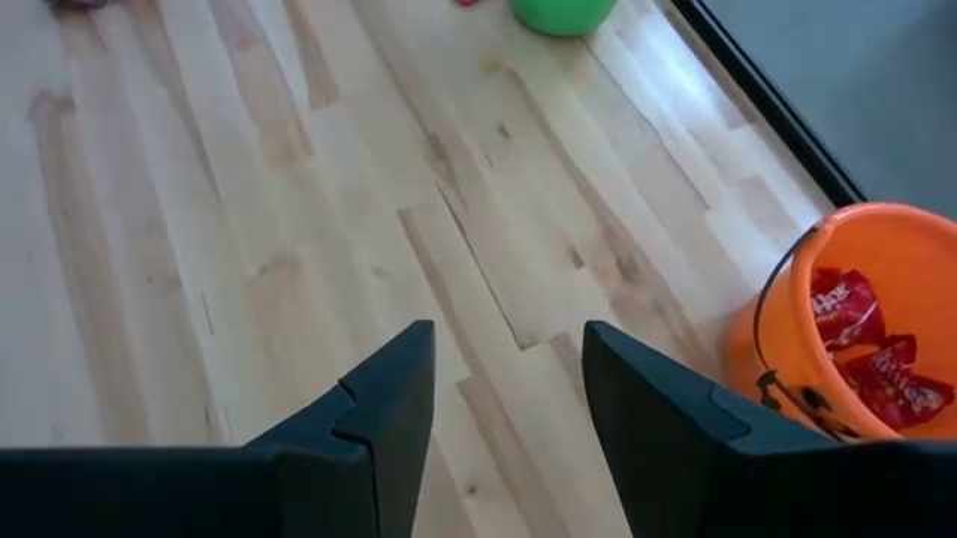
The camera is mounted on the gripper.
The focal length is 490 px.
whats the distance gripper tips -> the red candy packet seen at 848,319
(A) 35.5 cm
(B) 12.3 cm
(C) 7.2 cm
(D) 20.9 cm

A

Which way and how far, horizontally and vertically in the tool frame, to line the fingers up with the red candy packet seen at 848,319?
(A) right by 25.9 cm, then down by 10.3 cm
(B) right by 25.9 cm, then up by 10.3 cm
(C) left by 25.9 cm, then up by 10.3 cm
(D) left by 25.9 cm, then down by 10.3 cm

A

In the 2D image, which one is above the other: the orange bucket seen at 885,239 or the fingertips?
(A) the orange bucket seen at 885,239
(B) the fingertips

A

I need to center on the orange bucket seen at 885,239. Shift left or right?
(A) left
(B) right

B

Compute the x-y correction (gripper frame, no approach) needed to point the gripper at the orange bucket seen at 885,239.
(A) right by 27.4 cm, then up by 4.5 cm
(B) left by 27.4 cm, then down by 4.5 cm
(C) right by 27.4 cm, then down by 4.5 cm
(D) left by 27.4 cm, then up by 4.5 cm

C

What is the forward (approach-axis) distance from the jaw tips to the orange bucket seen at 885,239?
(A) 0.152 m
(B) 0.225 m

B

